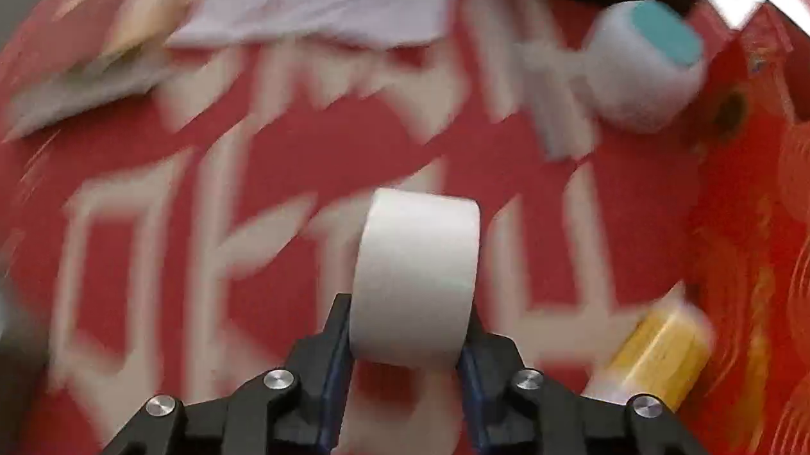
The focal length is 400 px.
Q: Would `dist(the teal lid) < dist(the white roll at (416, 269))` evaluate to true, with dist measured from the camera?
A: no
Q: Which side of the teal lid do I nudge, left or right, so it ends up farther from the middle of the image?
A: left
Q: With two side-by-side cameras at this spot, which would have the smaller pixel offset between views: the teal lid or the white roll?
A: the teal lid
Q: When passing the teal lid over to the white roll, does the object travel rightward in the photo?
A: no
